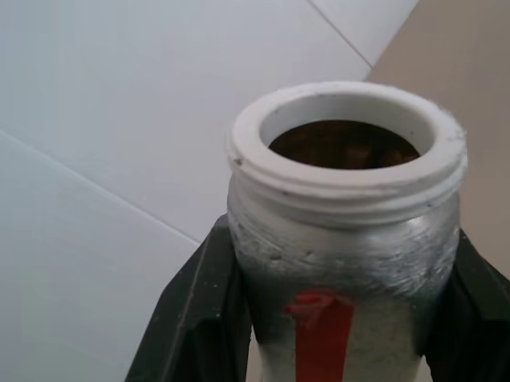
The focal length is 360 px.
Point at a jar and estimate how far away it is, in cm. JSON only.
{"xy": [353, 243], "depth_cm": 5.5}
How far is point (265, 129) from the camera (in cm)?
6.5
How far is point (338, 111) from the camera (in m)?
0.069
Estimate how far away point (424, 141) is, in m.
0.064
